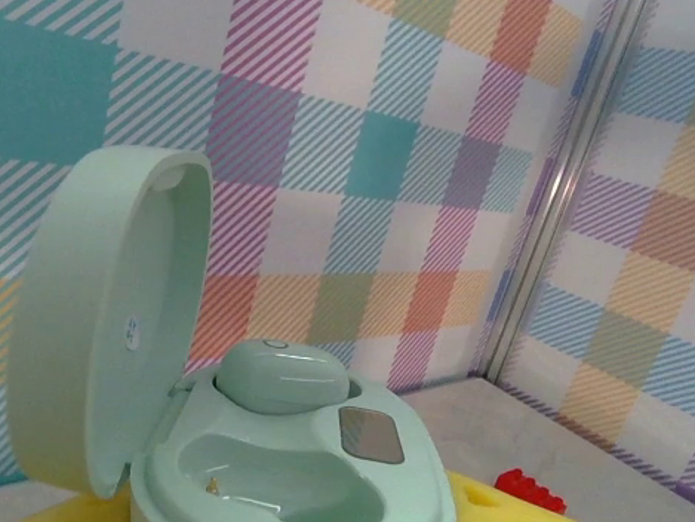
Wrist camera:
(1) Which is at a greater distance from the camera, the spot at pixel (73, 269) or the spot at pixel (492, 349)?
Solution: the spot at pixel (492, 349)
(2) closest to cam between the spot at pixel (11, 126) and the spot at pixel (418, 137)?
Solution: the spot at pixel (11, 126)
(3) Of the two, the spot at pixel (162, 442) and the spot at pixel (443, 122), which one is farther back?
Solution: the spot at pixel (443, 122)
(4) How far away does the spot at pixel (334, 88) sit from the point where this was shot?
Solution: 0.557 m
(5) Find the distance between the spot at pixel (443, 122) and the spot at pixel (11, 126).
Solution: 0.465 m
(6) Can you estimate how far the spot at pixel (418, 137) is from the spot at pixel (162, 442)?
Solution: 0.627 m
